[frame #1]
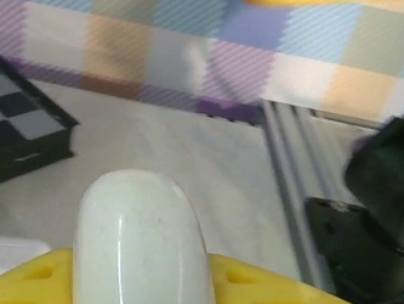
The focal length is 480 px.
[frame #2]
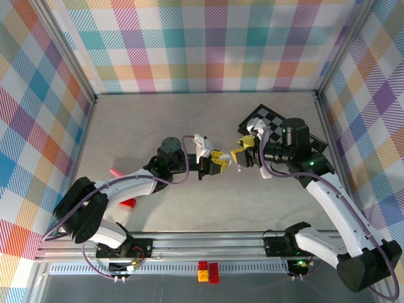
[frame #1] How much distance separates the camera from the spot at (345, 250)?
Approx. 44 cm.
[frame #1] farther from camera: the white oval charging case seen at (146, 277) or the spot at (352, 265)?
The spot at (352, 265).
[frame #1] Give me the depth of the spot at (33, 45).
Approx. 64 cm.
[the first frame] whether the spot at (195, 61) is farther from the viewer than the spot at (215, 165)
Yep.
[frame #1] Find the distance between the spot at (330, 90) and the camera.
Approx. 70 cm.
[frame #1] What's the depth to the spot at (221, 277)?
Approx. 8 cm.
